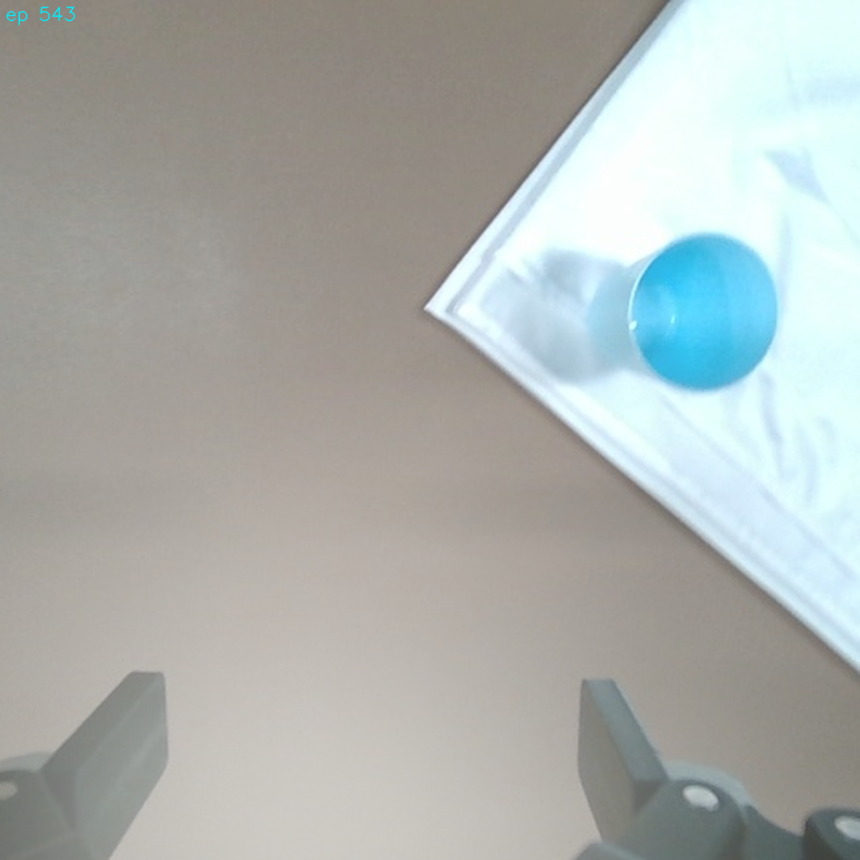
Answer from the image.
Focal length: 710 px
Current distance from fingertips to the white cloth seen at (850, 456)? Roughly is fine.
around 400 mm
